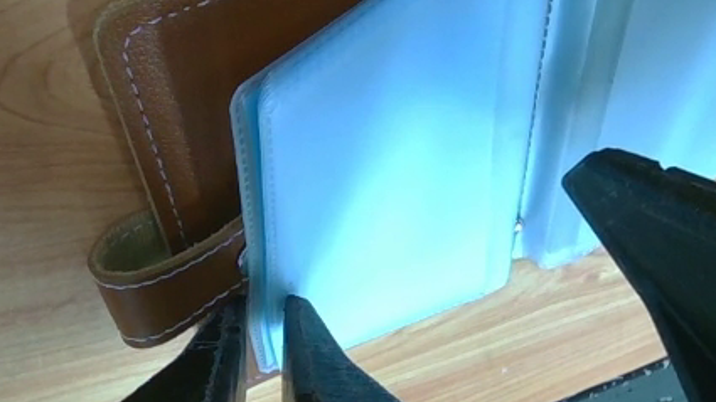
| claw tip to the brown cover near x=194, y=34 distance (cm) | 6.4 |
